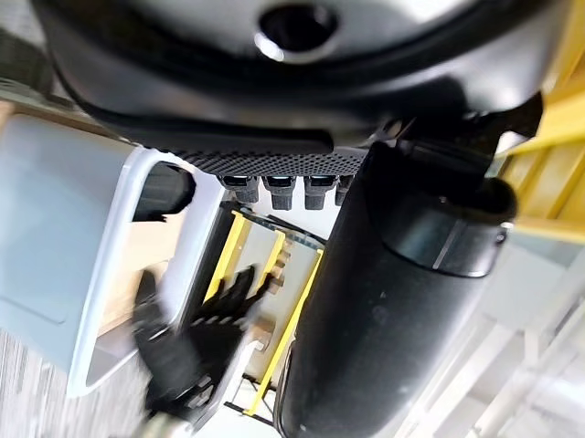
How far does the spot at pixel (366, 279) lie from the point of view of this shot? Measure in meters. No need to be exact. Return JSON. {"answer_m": 0.06}
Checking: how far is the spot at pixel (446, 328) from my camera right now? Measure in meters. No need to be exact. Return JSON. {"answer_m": 0.06}
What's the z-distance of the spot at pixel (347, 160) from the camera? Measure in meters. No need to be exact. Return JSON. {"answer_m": 0.08}
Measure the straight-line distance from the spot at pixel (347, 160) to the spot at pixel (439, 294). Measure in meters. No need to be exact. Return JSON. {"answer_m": 0.04}
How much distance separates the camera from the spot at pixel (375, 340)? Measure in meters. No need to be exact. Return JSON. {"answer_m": 0.07}
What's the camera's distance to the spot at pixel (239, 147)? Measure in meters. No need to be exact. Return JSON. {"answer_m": 0.06}
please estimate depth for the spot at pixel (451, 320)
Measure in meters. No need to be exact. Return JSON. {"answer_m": 0.06}
